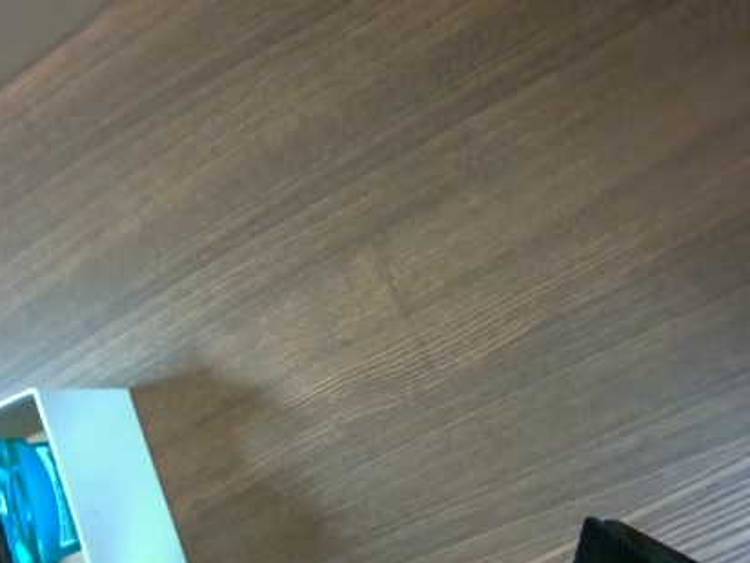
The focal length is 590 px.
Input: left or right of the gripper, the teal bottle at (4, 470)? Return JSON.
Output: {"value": "left"}
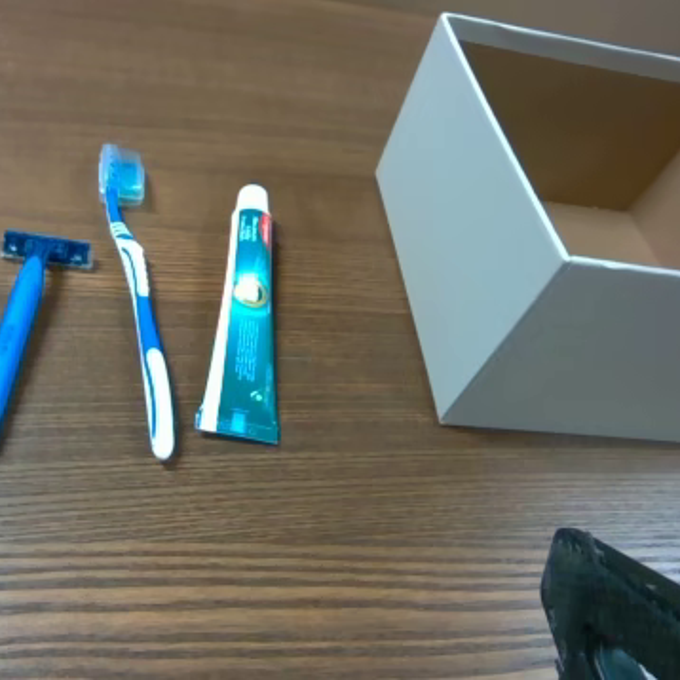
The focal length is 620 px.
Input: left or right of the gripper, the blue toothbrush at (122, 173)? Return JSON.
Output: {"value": "left"}
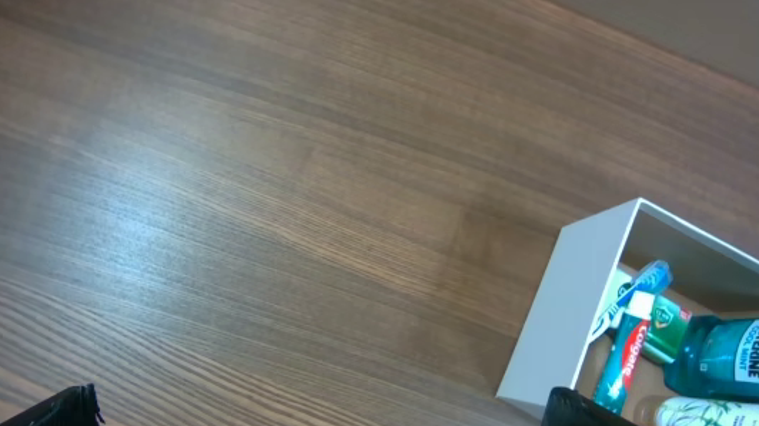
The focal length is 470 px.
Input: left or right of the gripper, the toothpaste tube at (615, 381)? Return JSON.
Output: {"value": "right"}
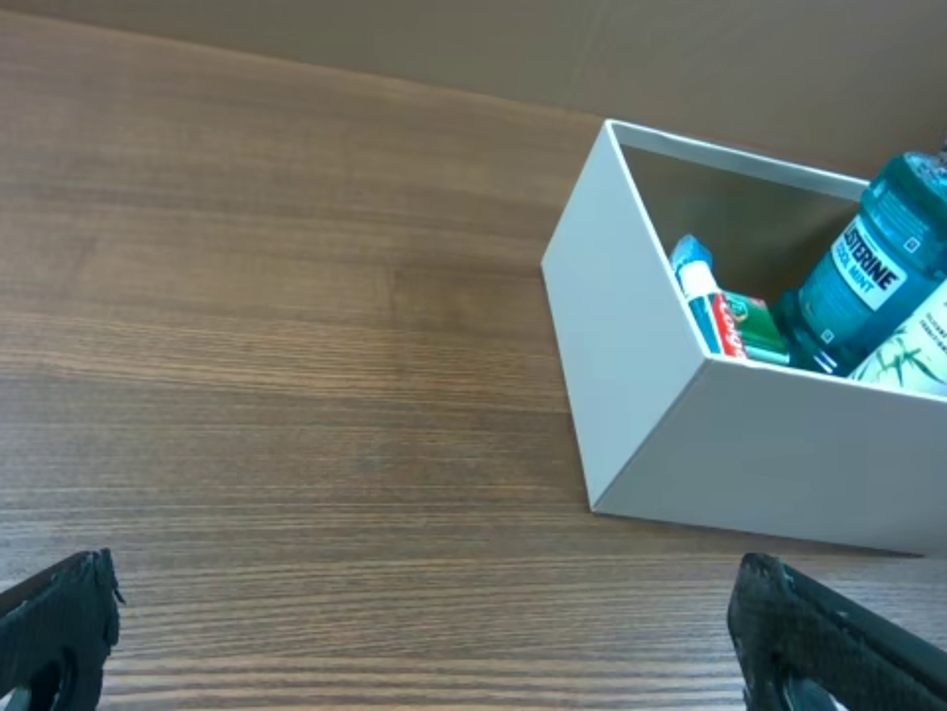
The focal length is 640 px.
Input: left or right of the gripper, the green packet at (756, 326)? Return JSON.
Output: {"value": "right"}
